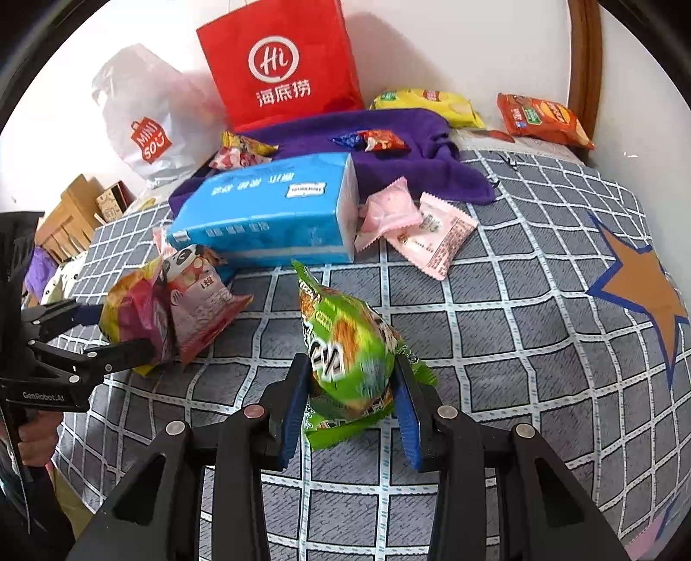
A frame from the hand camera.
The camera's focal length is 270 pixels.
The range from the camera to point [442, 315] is 6.4 inches.
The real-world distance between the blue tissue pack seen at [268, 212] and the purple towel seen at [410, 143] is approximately 9.1 inches.
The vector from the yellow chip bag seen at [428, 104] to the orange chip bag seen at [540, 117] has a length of 8.3 inches.
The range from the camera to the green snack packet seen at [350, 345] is 3.8 inches.
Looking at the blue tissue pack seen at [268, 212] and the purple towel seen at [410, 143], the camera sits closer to the blue tissue pack.
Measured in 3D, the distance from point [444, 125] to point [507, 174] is 4.2 inches.
